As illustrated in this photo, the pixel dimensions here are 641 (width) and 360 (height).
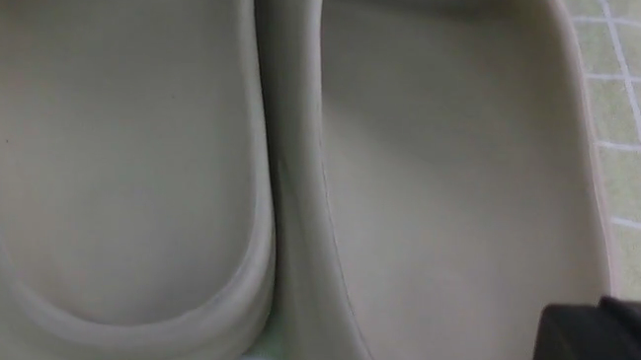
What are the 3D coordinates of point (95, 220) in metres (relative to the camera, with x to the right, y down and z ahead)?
(-0.061, 0.011, 0.239)

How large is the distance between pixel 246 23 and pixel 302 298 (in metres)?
0.09

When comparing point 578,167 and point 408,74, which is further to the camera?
point 408,74

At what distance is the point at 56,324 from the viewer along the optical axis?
0.20 metres

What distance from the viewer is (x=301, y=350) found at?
23.2cm

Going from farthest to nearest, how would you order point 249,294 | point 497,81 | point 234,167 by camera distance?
point 497,81 → point 234,167 → point 249,294

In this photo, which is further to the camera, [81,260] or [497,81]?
[497,81]

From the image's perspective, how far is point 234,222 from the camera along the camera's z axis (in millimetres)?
238

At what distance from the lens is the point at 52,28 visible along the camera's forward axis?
0.29m

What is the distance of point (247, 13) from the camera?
0.27 metres

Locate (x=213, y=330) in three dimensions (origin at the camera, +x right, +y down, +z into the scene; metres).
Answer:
(-0.025, 0.036, 0.211)

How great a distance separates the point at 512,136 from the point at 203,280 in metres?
0.12

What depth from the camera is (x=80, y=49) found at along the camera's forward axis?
28.8cm

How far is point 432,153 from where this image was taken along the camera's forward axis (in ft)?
0.94

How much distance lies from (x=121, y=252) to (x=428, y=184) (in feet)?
0.32

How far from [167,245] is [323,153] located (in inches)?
1.96

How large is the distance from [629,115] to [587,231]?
0.11 metres

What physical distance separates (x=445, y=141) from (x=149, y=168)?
9.8cm

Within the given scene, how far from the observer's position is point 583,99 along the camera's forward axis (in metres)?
0.28

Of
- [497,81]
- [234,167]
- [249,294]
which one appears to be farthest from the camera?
[497,81]

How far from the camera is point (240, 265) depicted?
0.22 metres

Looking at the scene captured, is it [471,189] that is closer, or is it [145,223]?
[145,223]

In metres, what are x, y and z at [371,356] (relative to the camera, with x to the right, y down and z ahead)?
(0.012, 0.042, 0.214)
